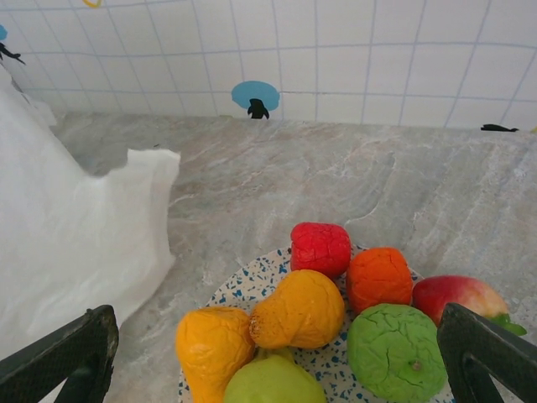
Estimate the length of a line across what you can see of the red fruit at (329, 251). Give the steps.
Physical size ≈ 5.7 cm
Opposite edges: (291, 248), (351, 253)
Apparent size = √((351 - 291)² + (253 - 248)²) = 60 px
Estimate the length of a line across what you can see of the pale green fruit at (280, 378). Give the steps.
Physical size ≈ 5.9 cm
Opposite edges: (232, 378), (315, 378)
Apparent size = 315 - 232 = 83 px
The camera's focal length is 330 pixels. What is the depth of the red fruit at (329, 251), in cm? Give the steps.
Depth = focal length × physical size / apparent size = 330 × 5.7 / 60 = 31.4 cm
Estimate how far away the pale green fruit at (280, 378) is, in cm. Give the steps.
Depth = focal length × physical size / apparent size = 330 × 5.9 / 83 = 23.5 cm
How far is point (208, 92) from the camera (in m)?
0.60
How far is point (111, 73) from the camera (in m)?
0.62
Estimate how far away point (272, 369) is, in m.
0.23
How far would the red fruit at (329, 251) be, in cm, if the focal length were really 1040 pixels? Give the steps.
Depth = focal length × physical size / apparent size = 1040 × 5.7 / 60 = 98.8 cm
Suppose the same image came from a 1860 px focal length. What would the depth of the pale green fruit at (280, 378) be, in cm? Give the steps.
Depth = focal length × physical size / apparent size = 1860 × 5.9 / 83 = 132.2 cm
